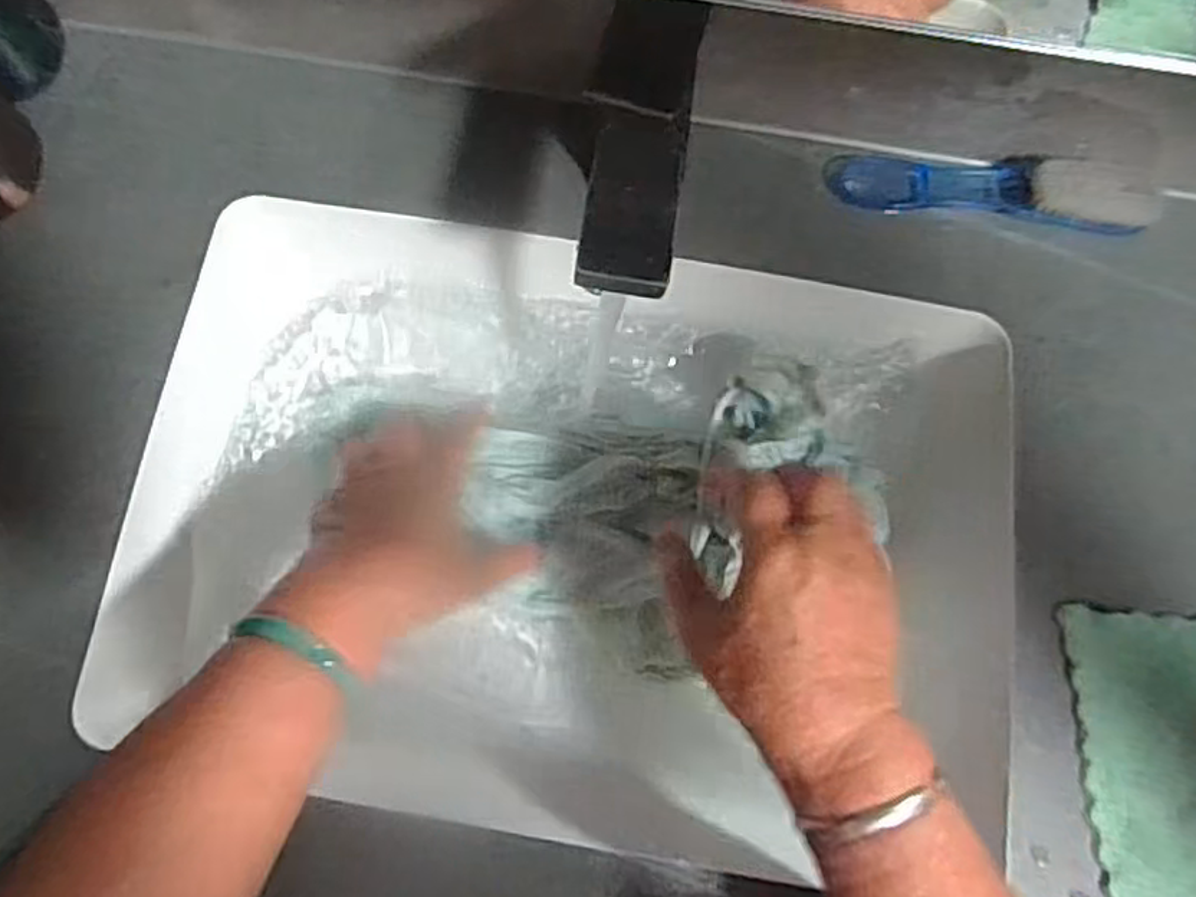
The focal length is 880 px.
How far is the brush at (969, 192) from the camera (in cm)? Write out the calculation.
Opposite edges: (822, 173), (1158, 204)
Real span across the view ≈ 21.2 cm
Span in pixels = √((1158 − 822)² + (204 − 173)²) = 337 px
Depth = focal length × real span ÷ span in pixels = 880 × 21.2 ÷ 337 = 55.4 cm
